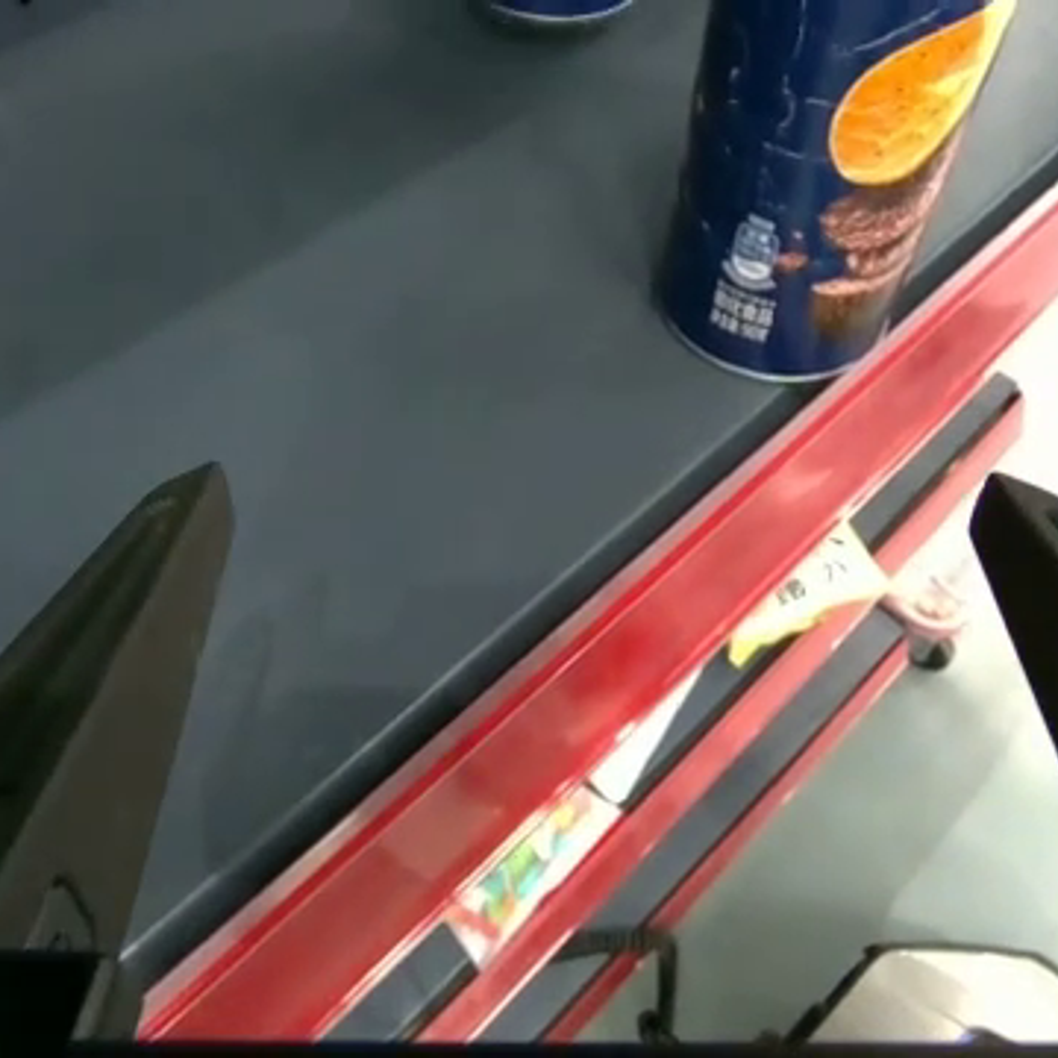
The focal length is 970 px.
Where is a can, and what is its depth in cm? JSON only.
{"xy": [836, 83], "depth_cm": 19.8}
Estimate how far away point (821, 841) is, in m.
1.160
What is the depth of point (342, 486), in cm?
24.5
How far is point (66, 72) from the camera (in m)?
0.332
